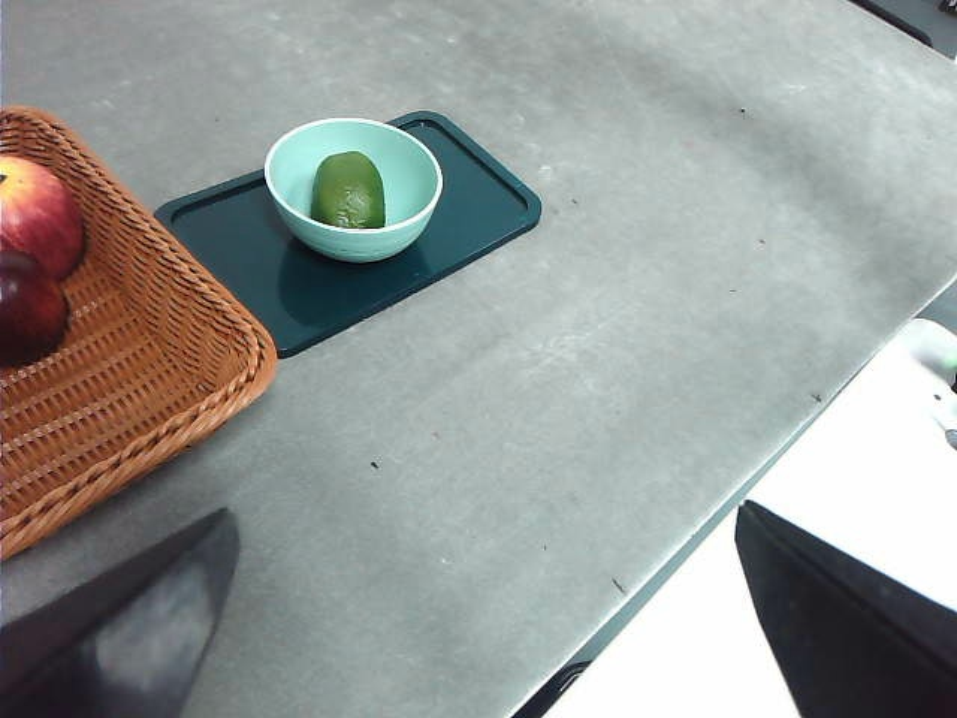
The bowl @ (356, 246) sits 0.372 meters from the gripper's fingertips.
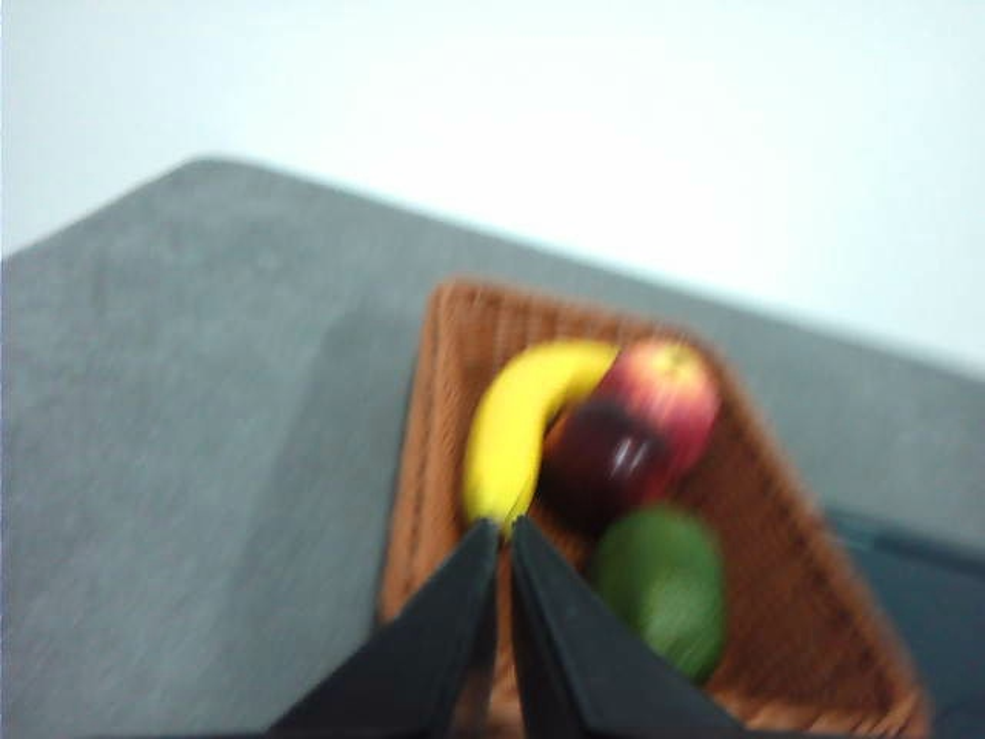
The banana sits 0.227 meters from the gripper's fingertips.
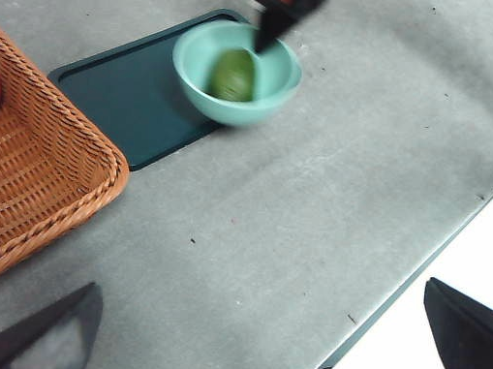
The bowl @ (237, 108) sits 0.346 meters from the gripper's fingertips.
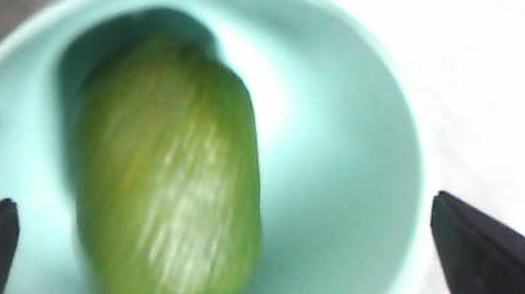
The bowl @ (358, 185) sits 0.058 meters from the gripper's fingertips.
